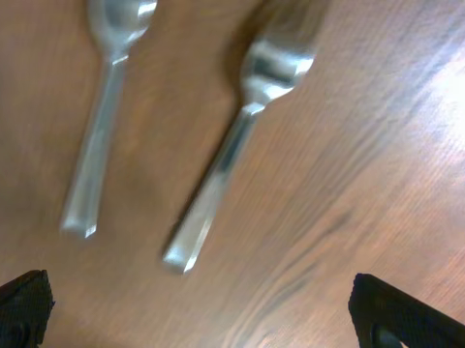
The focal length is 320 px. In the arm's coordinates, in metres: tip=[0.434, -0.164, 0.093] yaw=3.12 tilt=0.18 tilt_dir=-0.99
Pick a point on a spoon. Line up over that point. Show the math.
Spoon: at (119, 17)
Where the gripper would land: (215, 185)
Gap right in the image ≈ -0.053 m
Gap up in the image ≈ 0.093 m
Image right, in the arm's axes = (cos(yaw), sin(yaw)) = (cos(3.12), sin(3.12)) = (-1.000, 0.022)
Image up, in the arm's axes = (-sin(yaw), cos(yaw)) = (-0.022, -1.000)
Move = gap right × image right + gap up × image up = -0.053 × (-1.000, 0.022) + 0.093 × (-0.022, -1.000) = (0.051, -0.094) m
New position = tip + move = (0.434, -0.164) + (0.051, -0.094) = (0.485, -0.258) m
Distance to move = √(0.051² + (-0.094)²) = 0.107 m
Lined up to begin with (within 0.02 m)? 0.107 ≥ 0.02, so no
